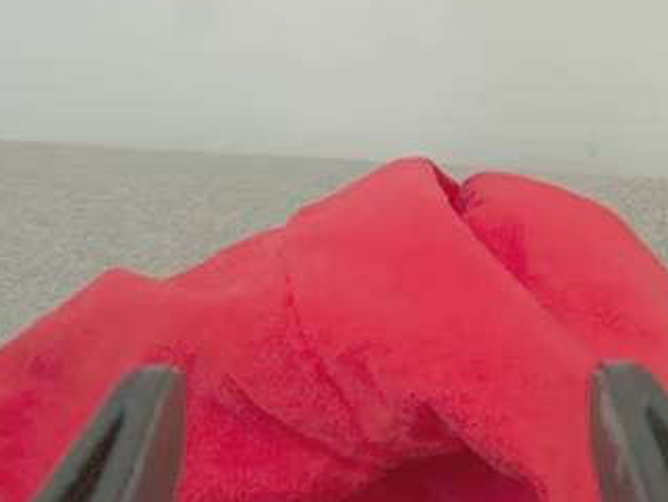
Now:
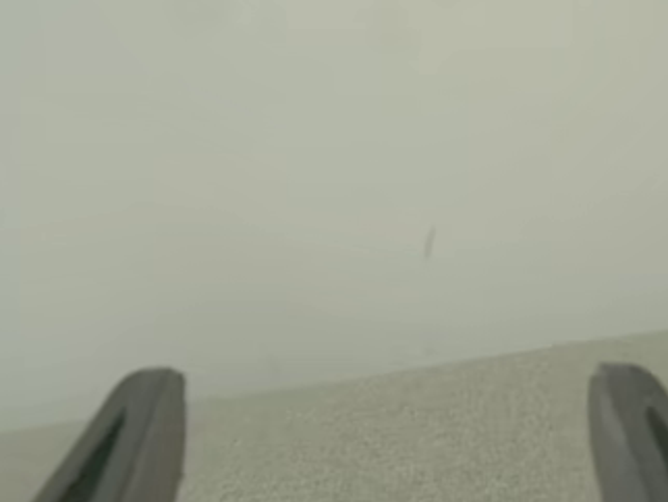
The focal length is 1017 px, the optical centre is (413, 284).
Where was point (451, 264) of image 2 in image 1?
out of view
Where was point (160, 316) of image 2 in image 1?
[480, 64]
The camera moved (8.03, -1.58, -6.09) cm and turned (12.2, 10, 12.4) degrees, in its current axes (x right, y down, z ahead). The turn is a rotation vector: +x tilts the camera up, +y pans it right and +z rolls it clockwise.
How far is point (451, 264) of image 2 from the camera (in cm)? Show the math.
In image 1: out of view, so can't triangulate
Depth ≈ 58.3 cm
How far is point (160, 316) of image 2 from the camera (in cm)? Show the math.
In image 1: (480, 64)
Lens distortion: small
Without the rotation = (480, 64) rotated by (-12.2, -10, -12.4) degrees = (278, 292)
Disparity in x = 278 - 160 = 118 px
Pixels from centre = 278 - 413 = -135 px
Depth = (focal length × move right - pixels from centre × move ahead) / disparity = (1017 × 8.03 - (-135) × (-6.09)) / 118 = (8166.51 - 822.15) / 118 = 7344.36 / 118 = 62.2 cm
